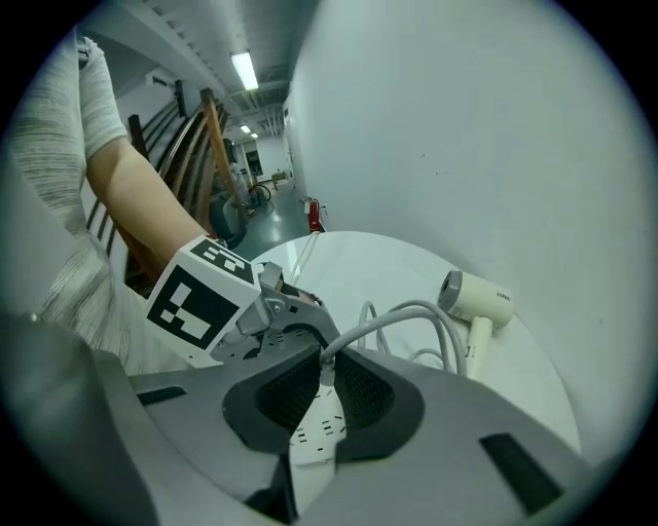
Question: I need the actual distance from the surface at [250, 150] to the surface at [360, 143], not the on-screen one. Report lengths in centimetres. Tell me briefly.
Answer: ~411.1 centimetres

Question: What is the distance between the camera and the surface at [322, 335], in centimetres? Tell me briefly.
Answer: Somewhere near 15.6 centimetres.

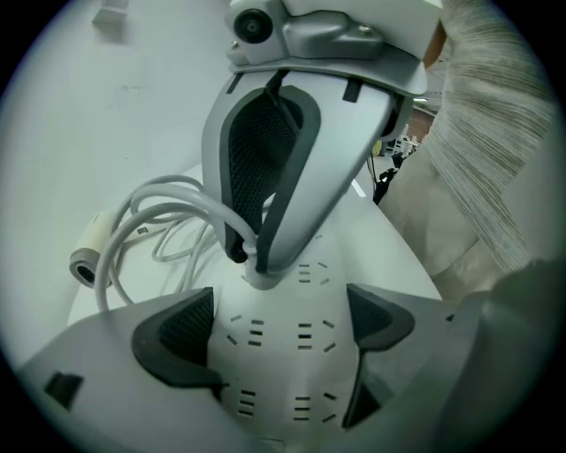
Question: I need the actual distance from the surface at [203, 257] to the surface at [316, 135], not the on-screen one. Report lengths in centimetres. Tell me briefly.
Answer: ~15.4 centimetres

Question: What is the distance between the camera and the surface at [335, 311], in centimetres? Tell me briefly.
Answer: Somewhere near 5.9 centimetres.

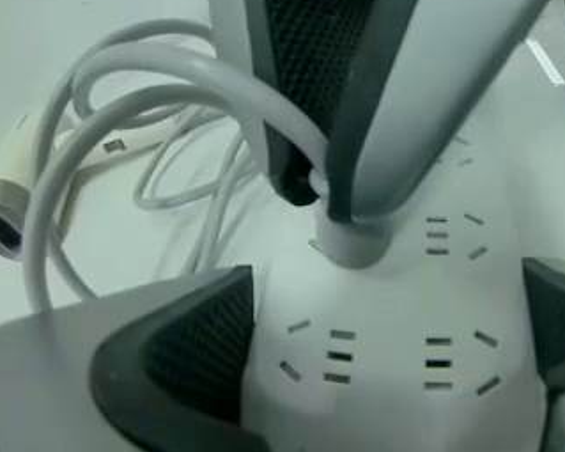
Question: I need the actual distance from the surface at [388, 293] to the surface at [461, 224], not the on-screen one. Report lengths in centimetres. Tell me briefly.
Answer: ~3.0 centimetres

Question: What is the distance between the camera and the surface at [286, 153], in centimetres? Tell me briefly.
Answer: Somewhere near 7.3 centimetres.

